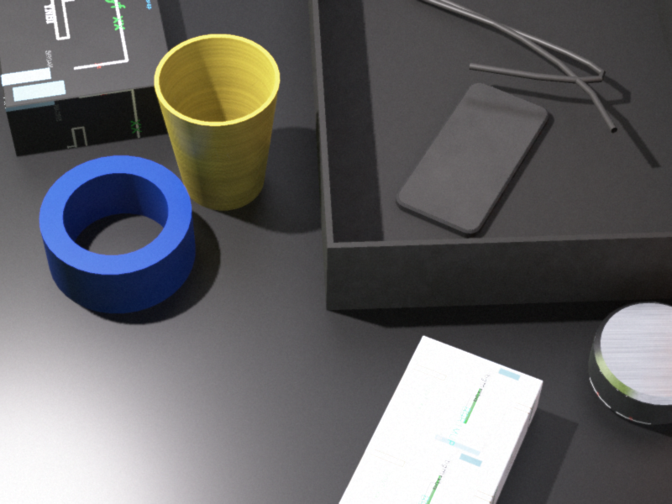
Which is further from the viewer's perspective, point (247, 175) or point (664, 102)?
point (664, 102)

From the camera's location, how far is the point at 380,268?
1.063 metres

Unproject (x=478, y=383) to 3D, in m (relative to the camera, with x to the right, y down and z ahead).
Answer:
(0.096, 0.089, 1.022)

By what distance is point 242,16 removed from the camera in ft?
4.203

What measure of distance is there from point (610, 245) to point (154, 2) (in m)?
0.416

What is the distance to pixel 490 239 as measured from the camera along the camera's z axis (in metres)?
1.047

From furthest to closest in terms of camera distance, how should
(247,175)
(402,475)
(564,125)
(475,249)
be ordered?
1. (564,125)
2. (247,175)
3. (475,249)
4. (402,475)

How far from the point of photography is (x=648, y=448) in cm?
103.6

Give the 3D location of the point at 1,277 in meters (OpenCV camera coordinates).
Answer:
(-0.246, 0.019, 1.114)

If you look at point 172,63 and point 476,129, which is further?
point 476,129

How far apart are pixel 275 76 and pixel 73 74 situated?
0.174 m

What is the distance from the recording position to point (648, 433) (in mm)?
1043

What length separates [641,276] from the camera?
1.088 metres

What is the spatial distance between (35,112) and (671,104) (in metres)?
0.504

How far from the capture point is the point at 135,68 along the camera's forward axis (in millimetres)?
1164

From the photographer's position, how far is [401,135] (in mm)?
1199

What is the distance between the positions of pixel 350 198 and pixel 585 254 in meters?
0.195
